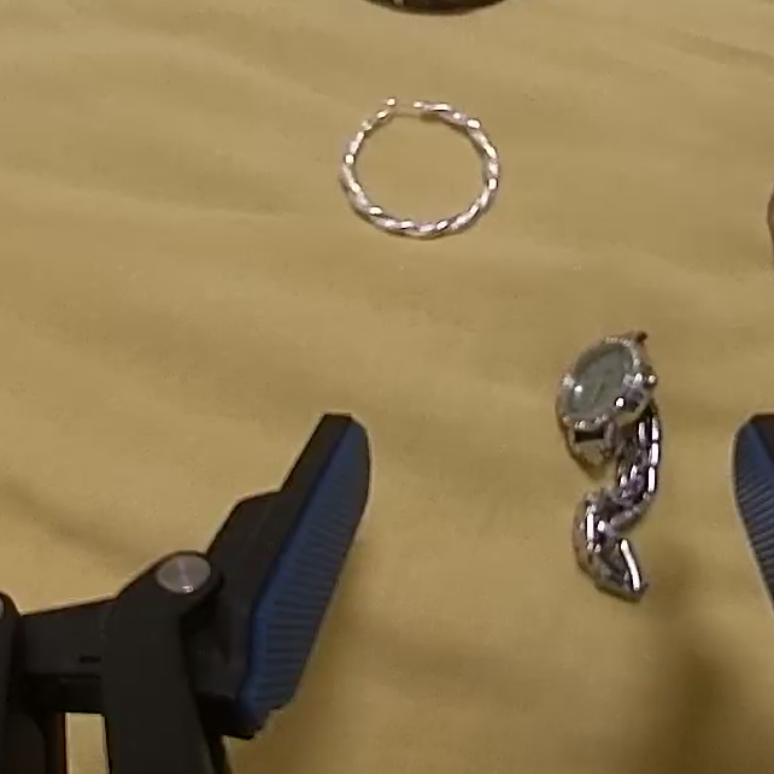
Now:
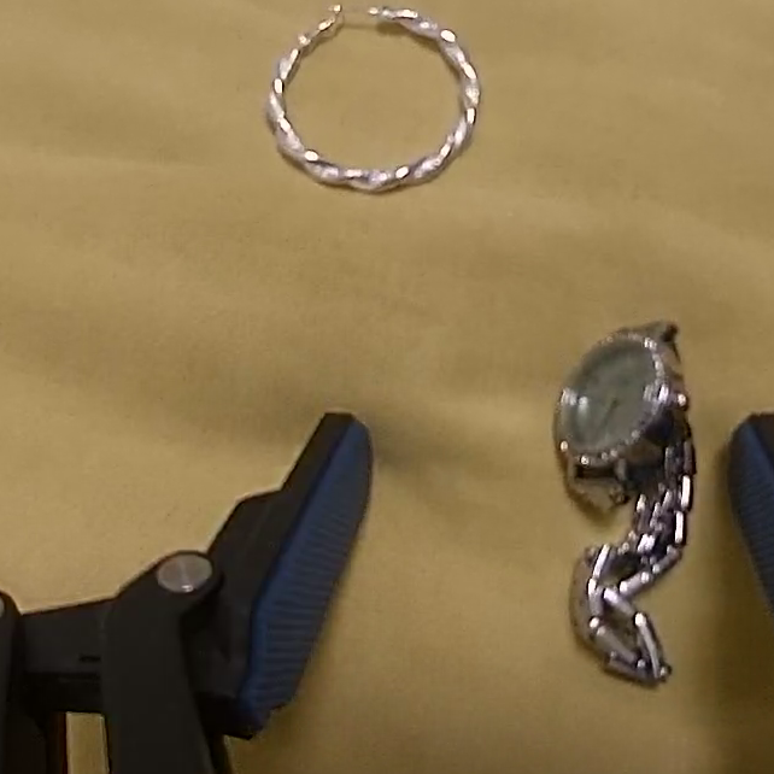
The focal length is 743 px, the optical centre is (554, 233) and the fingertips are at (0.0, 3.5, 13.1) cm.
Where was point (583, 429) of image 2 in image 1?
[579, 405]
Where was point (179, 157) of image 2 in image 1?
[271, 209]
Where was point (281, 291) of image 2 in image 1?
[354, 306]
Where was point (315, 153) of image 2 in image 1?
[378, 209]
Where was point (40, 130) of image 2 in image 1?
[154, 186]
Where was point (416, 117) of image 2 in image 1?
[452, 184]
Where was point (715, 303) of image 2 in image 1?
[672, 318]
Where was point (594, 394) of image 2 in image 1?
[587, 382]
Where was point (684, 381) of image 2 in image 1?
[653, 371]
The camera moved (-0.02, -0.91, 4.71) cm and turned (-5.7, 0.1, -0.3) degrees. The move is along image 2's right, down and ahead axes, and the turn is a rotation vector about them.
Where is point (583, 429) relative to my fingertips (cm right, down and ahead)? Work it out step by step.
In image 1: (579, 405)
Lens distortion: small
With the camera's turn undone = (579, 405) rotated by (5.7, -0.1, 0.3) degrees = (577, 329)
Shift in y = 329 − 429 = -100 px
Pixels from centre = 329 − 233 = 96 px
Depth = (focal length × move down − pixels from centre × move ahead) ÷ shift = (743 × (-0.91) − 96 × 4.71) ÷ (-100) = (-676.13 − 452.16) ÷ (-100) = -1128.29 ÷ (-100) = 11.3 cm
Right of the camera = (x − centre x) × depth ÷ focal length = (583 − 554) × 11.3 ÷ 743 = 0.4 cm
Down from the camera = (y − centre y) × depth ÷ focal length = (429 − 233) × 11.3 ÷ 743 = 3.0 cm
Offset = (right, down, depth) − fingertips = (0.4, 3.0, 11.3) − (0.0, 3.5, 13.1) = (0.4, -0.5, -1.8) cm
Would closing now pinch that exact spot? yes
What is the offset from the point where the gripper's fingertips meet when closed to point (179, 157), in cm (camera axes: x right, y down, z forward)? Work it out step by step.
In image 1: (271, 209)
Lens distortion: too large to triangulate
Estimated depth ≈ 12.4 cm
Right of the camera ≈ -6.9 cm
Down from the camera ≈ -1.4 cm
Offset = (right, down, depth) − fingertips = (-6.9, -1.4, 12.4) − (0.0, 3.5, 13.1) = (-6.9, -4.9, -0.7) cm
Would closing now pinch that exact spot? no
